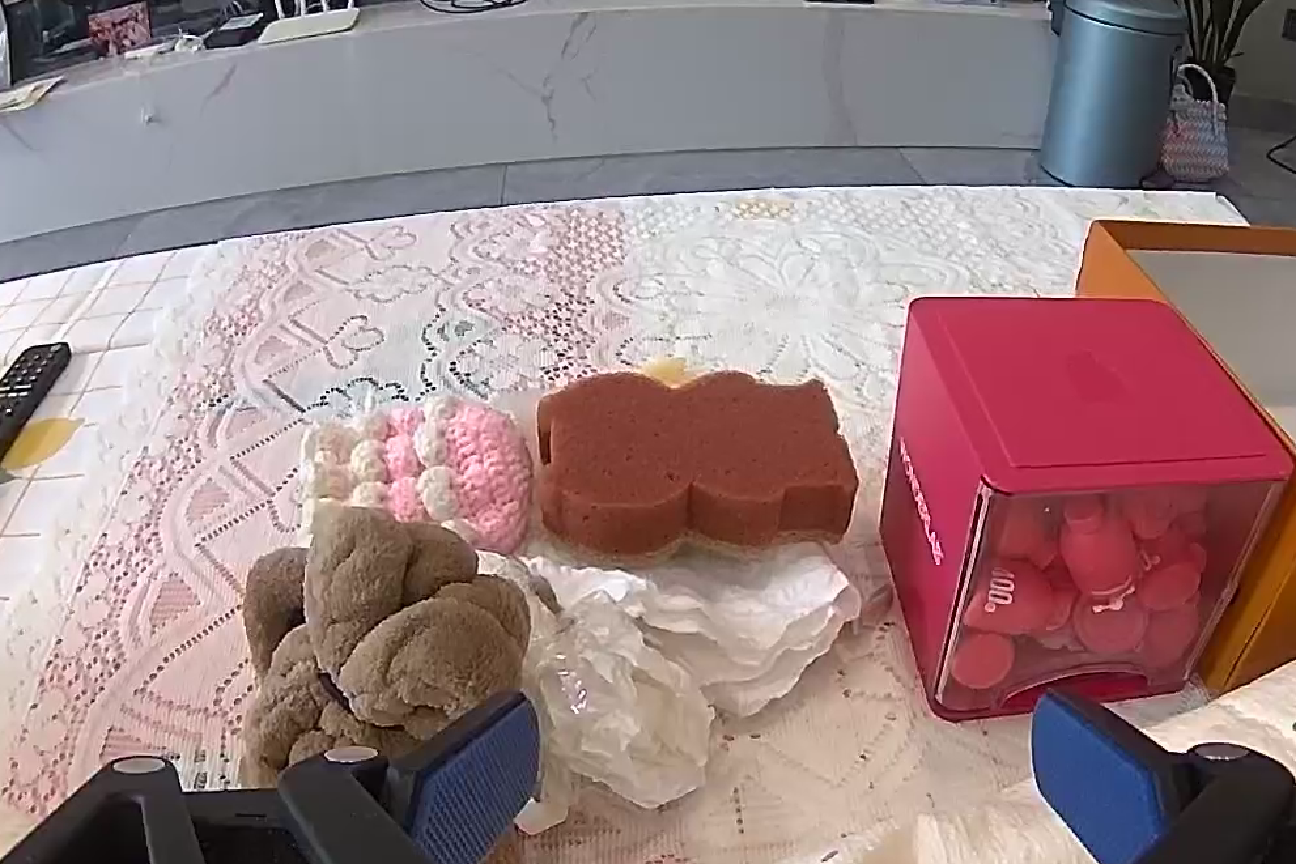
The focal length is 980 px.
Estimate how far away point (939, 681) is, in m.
0.344
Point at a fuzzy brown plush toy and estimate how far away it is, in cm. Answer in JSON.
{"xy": [389, 628], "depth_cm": 24.0}
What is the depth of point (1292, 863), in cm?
8.6
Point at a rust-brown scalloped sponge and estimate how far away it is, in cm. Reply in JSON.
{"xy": [696, 458], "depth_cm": 34.6}
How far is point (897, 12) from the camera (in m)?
1.670
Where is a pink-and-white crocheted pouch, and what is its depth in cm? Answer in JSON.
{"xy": [428, 464], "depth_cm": 33.7}
